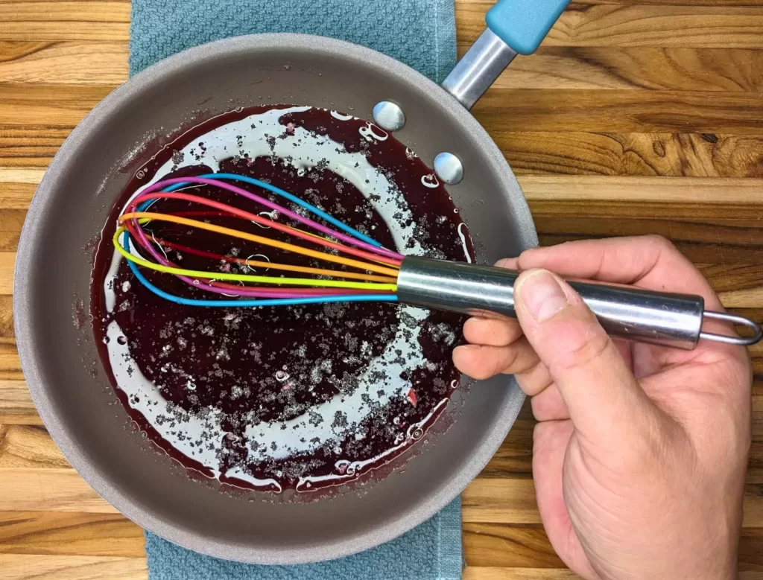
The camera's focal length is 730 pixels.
If I'm looking through this camera, how far away is the pan rim (cm)? A rough figure will do. Just the number.

30

Between the blue kitchen towel near (368, 565) and the pan rim near (43, 388), what's the distance (cm)? A rough figure will do. Just the number.

16

For this image, determine the depth of the blue kitchen towel near (368, 565). (Unit: cm) A rough figure will do. Just the number.

34

Quick one: depth of the spot at pixel (20, 20) (cm)? A rough figure will do. Just the number.

35

From this vantage point, how far off is the spot at pixel (352, 166) (cm)? A rough figure will do. Just the number.

36

